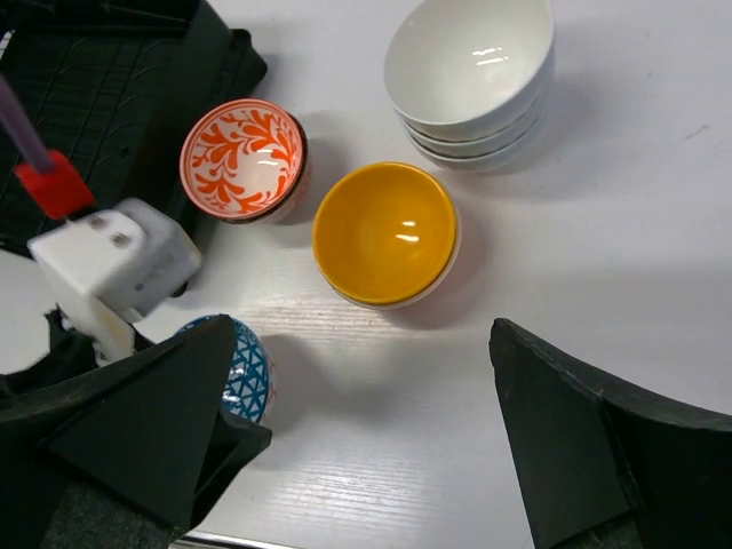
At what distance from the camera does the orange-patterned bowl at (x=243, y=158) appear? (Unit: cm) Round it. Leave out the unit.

44

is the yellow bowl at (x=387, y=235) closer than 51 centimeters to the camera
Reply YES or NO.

YES

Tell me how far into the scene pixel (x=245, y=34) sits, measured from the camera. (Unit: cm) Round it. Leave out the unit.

47

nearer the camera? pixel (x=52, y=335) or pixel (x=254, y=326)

pixel (x=52, y=335)

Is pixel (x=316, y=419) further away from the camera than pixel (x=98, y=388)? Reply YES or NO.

YES

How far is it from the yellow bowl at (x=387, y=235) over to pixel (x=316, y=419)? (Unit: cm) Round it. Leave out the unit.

17

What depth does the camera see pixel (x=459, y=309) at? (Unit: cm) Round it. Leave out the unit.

37

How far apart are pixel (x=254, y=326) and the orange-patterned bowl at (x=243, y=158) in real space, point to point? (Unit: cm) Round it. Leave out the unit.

16

